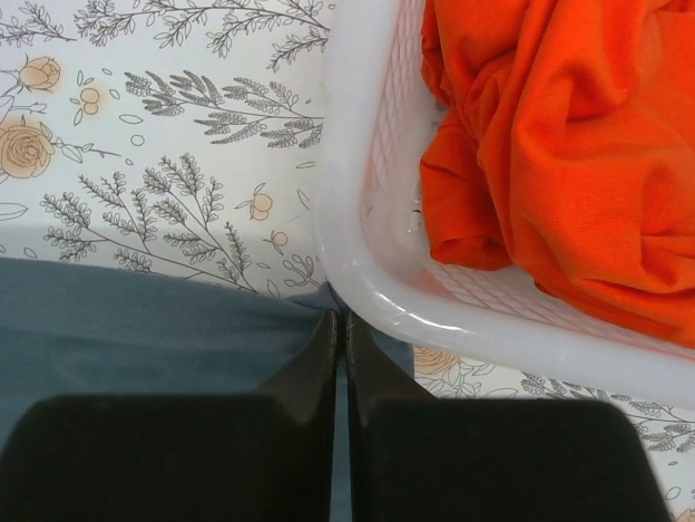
3D dist the spot at pixel <213, 259> to the spot at pixel <341, 11>:
13.4 cm
the spot at pixel <655, 176> camera distance:
13.8 cm
the spot at pixel <341, 11> camera depth:
12.1 cm
the spot at pixel <0, 131>–the spot at pixel <655, 176> distance:
28.0 cm
range to the spot at pixel <207, 114>:
22.2 cm
depth reading for the spot at pixel <420, 60>:
20.4 cm
